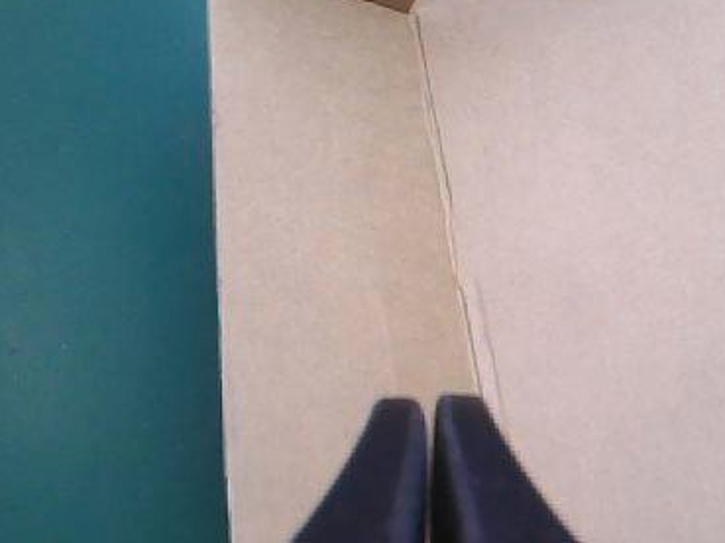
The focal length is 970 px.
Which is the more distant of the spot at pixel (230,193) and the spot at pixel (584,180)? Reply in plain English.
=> The spot at pixel (584,180) is the farther one.
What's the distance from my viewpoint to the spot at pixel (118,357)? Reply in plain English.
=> Maybe 395 mm.
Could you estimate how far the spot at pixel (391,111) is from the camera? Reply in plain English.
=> Maybe 415 mm.
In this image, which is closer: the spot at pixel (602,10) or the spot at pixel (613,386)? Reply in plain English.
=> Looks like the spot at pixel (613,386).
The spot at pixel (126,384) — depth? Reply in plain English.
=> Estimated at 389 mm.
